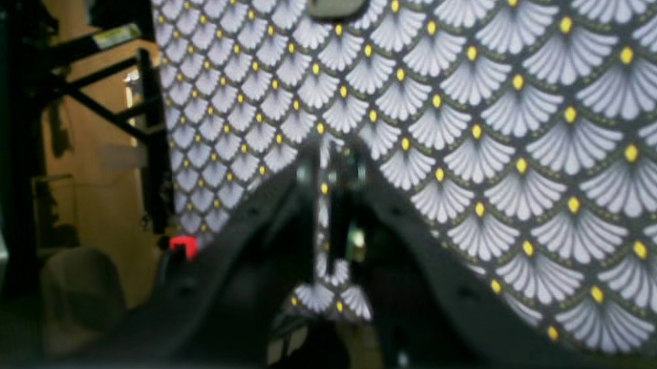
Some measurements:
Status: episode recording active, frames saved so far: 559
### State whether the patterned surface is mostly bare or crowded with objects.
The patterned surface is mostly bare.

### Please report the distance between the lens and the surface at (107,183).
2138 mm

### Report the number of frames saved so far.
559 frames

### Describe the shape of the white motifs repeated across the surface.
They are shaped like open fans or scallops.

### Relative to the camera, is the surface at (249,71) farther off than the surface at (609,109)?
Yes

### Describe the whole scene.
A surface covered in a dark, white and yellow fan pattern fills most of the view, with a blurry dark gripper reaching over it. A grayish object sits at the top edge. To the left, beyond the surface, there is a brownish floor with dark equipment and a small bright red item.

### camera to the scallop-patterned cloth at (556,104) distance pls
162 mm

